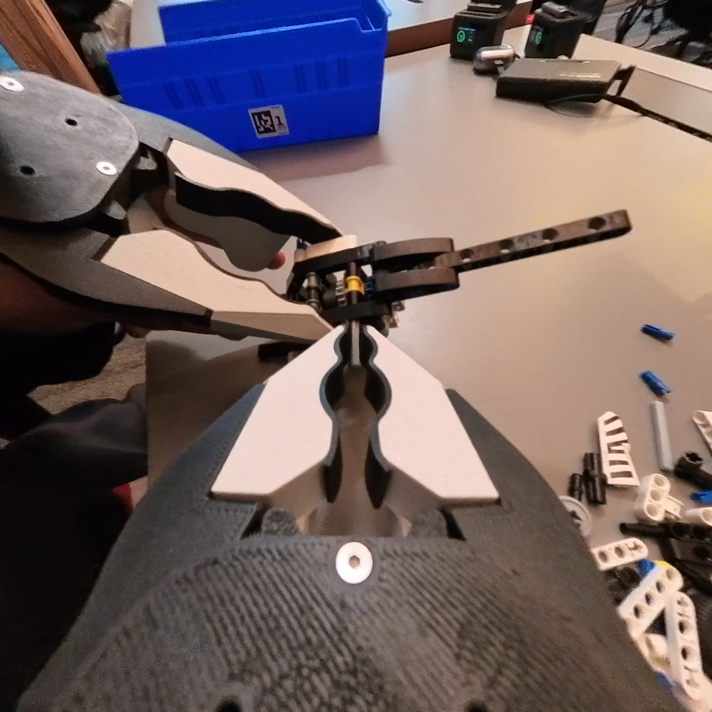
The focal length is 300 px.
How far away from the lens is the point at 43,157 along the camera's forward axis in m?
0.11

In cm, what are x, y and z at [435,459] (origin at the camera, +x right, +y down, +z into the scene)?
(1.9, 2.5, 7.2)

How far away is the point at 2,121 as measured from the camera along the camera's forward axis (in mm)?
105

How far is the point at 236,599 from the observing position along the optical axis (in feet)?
0.15

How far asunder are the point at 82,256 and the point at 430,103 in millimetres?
491

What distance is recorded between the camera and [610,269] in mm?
231

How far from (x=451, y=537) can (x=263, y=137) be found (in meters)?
0.46

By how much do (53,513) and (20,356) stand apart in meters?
0.10

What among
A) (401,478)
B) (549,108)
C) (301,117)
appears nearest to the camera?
(401,478)

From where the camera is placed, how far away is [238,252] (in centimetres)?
18.5

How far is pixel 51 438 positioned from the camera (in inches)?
10.21

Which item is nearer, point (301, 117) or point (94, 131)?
point (94, 131)

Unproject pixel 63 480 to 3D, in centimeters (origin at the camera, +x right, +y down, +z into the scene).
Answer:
(-21.0, 9.0, 21.4)

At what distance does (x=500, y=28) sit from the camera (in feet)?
1.51

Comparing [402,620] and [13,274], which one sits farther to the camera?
[13,274]

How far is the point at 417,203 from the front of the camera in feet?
0.97

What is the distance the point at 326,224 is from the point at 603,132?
396 mm

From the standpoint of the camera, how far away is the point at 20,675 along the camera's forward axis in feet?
0.43

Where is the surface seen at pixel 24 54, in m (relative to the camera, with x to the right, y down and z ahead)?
(-1.200, -1.093, 1.082)

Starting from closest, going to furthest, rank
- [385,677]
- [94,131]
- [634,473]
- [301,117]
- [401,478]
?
[385,677]
[401,478]
[94,131]
[634,473]
[301,117]

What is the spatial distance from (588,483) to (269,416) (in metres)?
0.16

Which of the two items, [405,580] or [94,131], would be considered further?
[94,131]

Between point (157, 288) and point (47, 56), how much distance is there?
1814 mm
